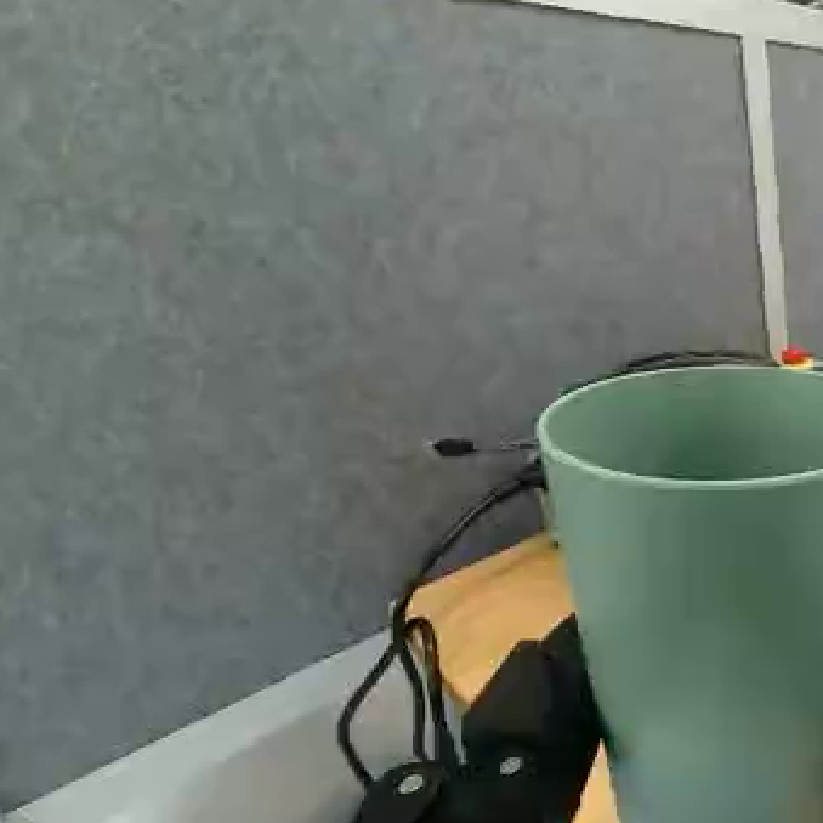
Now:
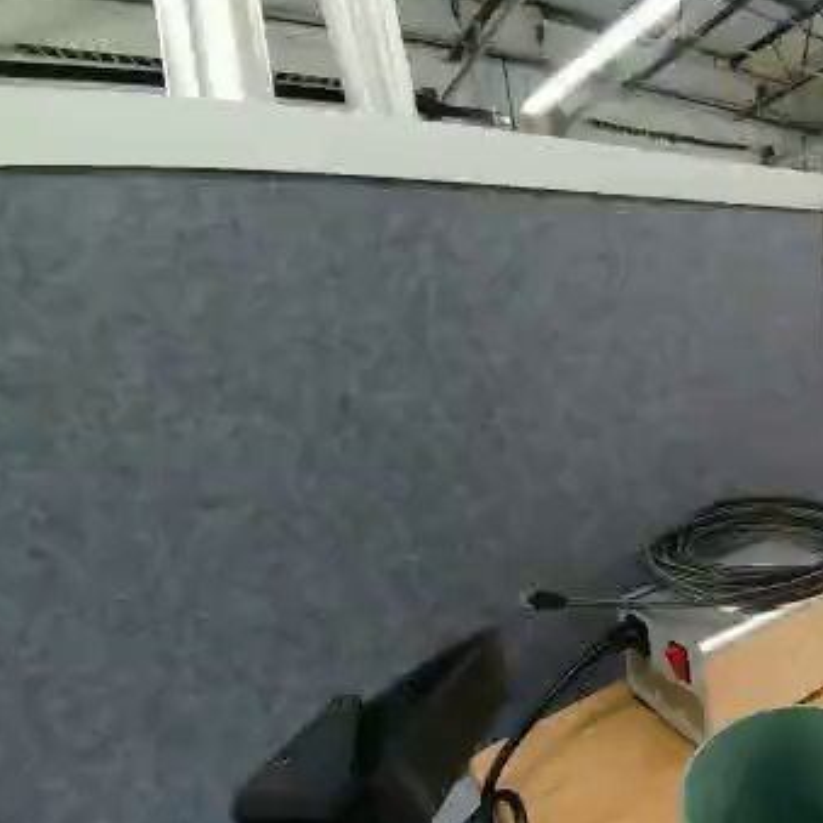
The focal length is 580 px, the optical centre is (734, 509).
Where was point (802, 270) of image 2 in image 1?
[717, 105]
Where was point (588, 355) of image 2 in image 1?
[476, 187]
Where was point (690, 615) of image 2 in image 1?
hidden
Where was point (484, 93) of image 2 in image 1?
out of view
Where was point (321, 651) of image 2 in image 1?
[214, 495]
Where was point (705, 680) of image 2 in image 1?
hidden
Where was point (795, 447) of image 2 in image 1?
[719, 306]
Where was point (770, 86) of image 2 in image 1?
out of view
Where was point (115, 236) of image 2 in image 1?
out of view
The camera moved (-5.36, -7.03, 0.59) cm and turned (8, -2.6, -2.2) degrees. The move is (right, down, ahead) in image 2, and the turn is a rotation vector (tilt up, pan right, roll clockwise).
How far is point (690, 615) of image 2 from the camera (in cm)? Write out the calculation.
Match in image 1: hidden, so can't triangulate
Depth by eye ≈ 46.3 cm
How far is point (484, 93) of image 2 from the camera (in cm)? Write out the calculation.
Match in image 1: out of view, so can't triangulate
Depth by eye ≈ 504.9 cm
